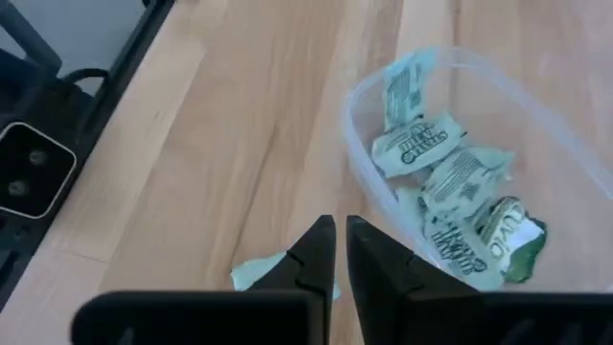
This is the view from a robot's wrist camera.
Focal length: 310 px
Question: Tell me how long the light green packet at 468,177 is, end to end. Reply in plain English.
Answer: At its longest, the light green packet at 468,177 measures roughly 5.6 cm.

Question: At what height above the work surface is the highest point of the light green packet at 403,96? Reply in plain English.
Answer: Measured up from the work surface, the highest point of the light green packet at 403,96 is at 4.7 cm.

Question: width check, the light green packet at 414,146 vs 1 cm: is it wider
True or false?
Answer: True.

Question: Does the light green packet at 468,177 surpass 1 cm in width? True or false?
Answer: True.

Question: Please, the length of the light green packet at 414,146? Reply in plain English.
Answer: Judging from the image, the light green packet at 414,146 is about 5.7 cm long.

